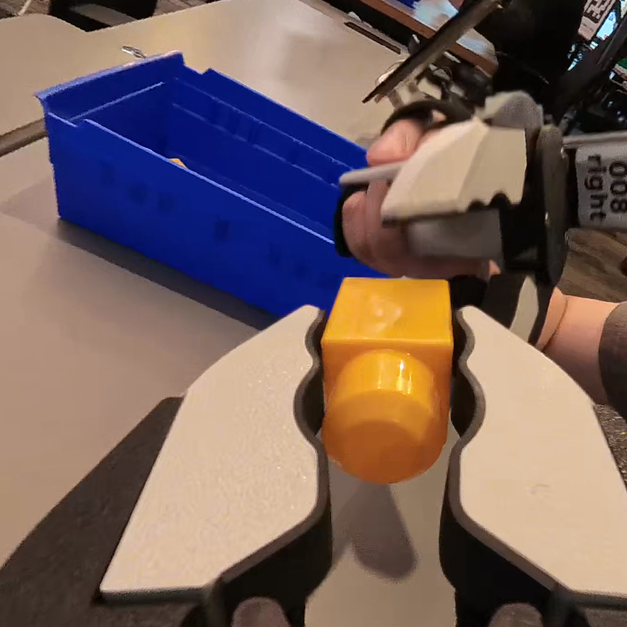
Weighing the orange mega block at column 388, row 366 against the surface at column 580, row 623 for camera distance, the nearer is the surface at column 580, row 623.
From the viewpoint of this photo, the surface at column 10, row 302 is 0.383 m away.
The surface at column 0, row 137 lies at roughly 0.522 m from the camera.
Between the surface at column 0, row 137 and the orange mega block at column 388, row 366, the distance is 0.537 m.
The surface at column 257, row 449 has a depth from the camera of 0.084 m.
